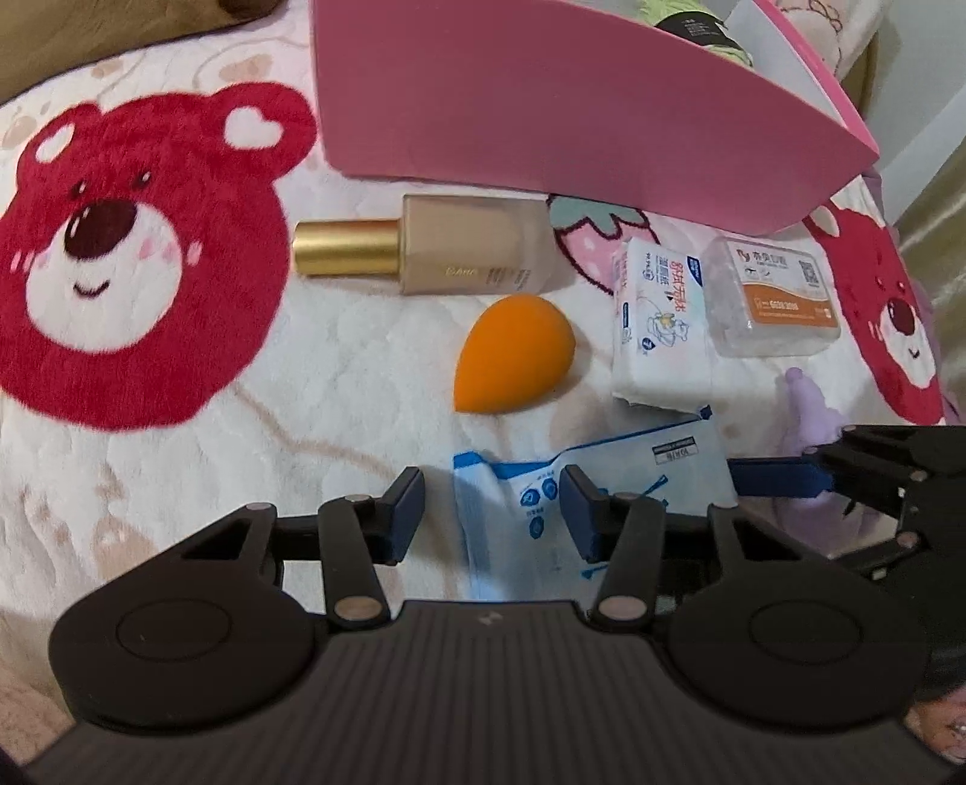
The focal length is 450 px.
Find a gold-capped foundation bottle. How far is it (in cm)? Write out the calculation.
Position in the image: (471, 254)
Endpoints: (426, 194), (426, 294)
Size in pixels = 294 - 194 = 100 px
Actual size ≈ 4.3 cm
Depth = focal length × actual size / size in pixels = 450 × 4.3 / 100 = 19.4 cm
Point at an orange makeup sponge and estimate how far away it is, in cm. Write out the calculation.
Position in the image: (514, 357)
Endpoints: (507, 413), (526, 294)
Size in pixels = √((526 - 507)² + (413 - 294)²) = 121 px
Actual size ≈ 4.6 cm
Depth = focal length × actual size / size in pixels = 450 × 4.6 / 121 = 17.1 cm
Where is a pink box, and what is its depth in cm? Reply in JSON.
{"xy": [574, 108], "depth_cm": 16.3}
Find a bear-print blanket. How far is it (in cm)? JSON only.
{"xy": [180, 453], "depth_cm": 14.3}
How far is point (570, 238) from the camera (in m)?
0.219
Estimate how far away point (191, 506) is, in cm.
13.8
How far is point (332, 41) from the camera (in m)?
0.122
